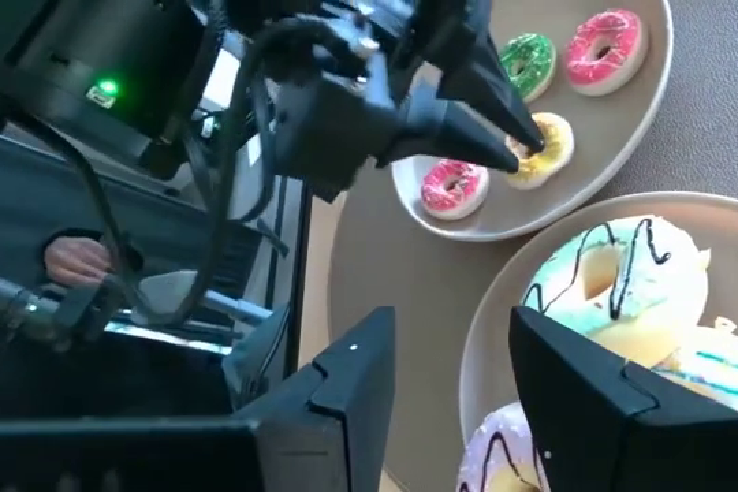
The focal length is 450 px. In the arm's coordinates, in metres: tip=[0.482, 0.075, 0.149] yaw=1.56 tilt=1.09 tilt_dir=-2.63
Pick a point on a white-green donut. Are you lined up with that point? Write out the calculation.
White-green donut: at (615, 289)
Spot straight below the gripper: (661, 406)
Gap right in the picture: about 0.010 m, after correcting for the viewing angle (in raw pixels, the point is left of the landing spot)
Gap up in the picture: about 0.037 m
Picture right, in the arm's axes = (cos(yaw), sin(yaw)) = (cos(1.56), sin(1.56)) = (0.011, 1.000)
Picture up, in the arm's axes = (-sin(yaw), cos(yaw)) = (-1.000, 0.011)
Move = gap right * picture right + gap up * picture up = 0.010 * (0.011, 1.000) + 0.037 * (-1.000, 0.011) = (-0.037, 0.010) m
New position = tip + move = (0.482, 0.075) + (-0.037, 0.010) = (0.445, 0.085) m
Distance to move = sqrt((-0.037)^2 + 0.010^2) = 0.038 m
Lined up (within 0.02 m)? 0.038 >= 0.02, so no
